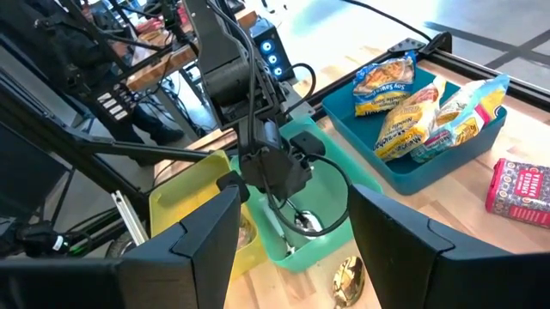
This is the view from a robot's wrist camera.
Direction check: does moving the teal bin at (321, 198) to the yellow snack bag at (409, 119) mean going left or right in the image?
Right

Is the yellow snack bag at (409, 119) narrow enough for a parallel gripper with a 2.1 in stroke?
No

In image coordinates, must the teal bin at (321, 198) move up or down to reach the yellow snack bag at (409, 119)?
Up

